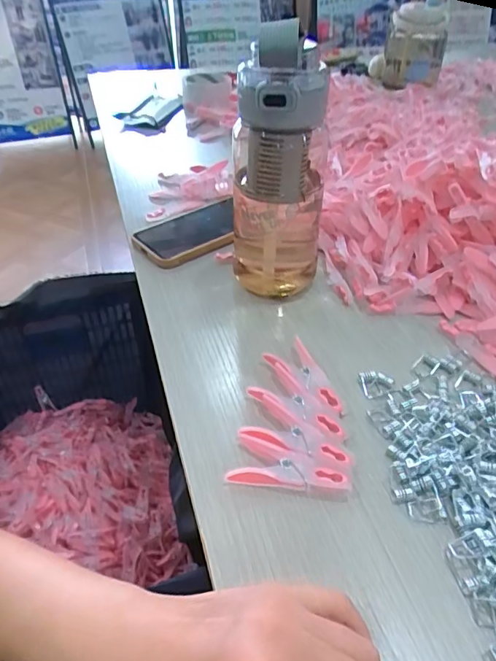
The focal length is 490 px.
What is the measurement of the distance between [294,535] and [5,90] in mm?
2796

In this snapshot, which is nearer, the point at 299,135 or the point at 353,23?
the point at 299,135

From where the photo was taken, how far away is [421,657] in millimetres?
249

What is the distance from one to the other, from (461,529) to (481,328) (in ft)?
0.61

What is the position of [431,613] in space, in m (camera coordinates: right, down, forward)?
(0.100, 0.154, 0.266)

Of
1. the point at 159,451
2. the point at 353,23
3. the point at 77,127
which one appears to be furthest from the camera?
the point at 77,127

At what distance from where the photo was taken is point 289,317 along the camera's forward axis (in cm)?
45.8

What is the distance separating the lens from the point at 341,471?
0.32 meters

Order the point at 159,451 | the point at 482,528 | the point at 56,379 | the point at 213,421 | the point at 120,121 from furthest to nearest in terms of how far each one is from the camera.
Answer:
1. the point at 56,379
2. the point at 159,451
3. the point at 120,121
4. the point at 213,421
5. the point at 482,528

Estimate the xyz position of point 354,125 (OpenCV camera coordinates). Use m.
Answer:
(0.158, -0.305, 0.727)

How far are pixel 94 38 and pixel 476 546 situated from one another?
112.43 inches

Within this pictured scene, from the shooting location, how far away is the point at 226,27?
1942 millimetres

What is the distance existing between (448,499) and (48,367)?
1.02m

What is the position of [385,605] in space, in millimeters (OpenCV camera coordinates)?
(76, 152, 269)

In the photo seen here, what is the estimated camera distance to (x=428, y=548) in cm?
29.0

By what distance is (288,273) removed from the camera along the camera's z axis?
1.583 feet

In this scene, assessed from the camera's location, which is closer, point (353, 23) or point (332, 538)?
point (332, 538)

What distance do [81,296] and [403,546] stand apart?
2.917 ft

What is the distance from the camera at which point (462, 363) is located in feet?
1.30

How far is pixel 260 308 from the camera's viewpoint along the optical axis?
46.6 cm

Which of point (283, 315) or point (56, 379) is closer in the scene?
point (283, 315)

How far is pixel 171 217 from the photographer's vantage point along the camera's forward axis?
0.58 meters

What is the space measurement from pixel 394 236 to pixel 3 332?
2.844ft
